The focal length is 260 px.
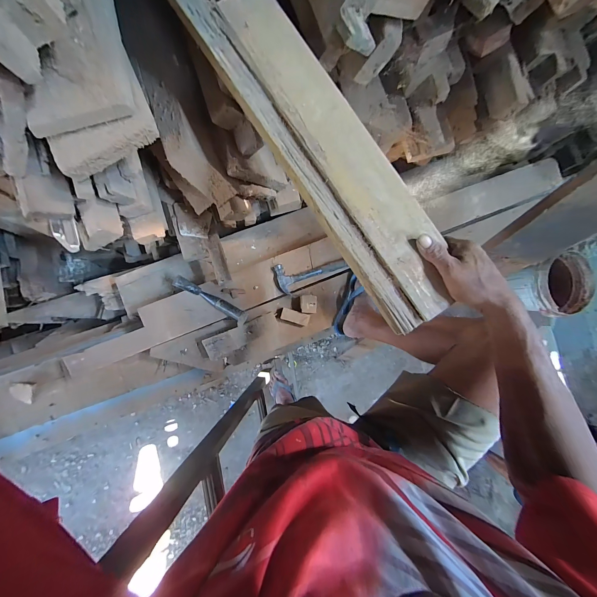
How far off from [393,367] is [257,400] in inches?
64.57

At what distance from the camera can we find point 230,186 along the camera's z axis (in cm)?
58.6

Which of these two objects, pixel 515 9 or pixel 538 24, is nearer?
pixel 515 9

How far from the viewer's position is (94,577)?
0.612ft

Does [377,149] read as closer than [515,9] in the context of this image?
Yes

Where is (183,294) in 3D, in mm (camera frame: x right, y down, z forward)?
(-337, -12, 776)

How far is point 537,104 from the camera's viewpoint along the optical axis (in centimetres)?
84.0

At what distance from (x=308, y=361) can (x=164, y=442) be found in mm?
1224

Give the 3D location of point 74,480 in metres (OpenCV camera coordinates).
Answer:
(-1.580, 1.279, 1.862)

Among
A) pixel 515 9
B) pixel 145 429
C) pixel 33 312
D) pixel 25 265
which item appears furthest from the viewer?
pixel 145 429

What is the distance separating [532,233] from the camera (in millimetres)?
463

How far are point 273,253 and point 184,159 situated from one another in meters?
0.427

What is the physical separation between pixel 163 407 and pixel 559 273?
10.210ft

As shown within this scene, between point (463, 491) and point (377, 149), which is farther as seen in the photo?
point (463, 491)

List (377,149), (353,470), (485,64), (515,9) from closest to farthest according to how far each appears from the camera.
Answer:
(353,470) < (377,149) < (515,9) < (485,64)

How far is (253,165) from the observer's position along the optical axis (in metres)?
0.606

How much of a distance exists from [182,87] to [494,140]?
74.5 cm

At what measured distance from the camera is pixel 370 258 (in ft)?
1.256

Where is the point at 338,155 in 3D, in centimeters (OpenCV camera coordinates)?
(5.8, -20.8, 38.4)

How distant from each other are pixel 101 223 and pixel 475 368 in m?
0.806

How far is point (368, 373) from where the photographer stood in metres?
2.244

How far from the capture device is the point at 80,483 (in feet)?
6.143

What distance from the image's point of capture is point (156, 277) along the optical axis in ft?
2.798
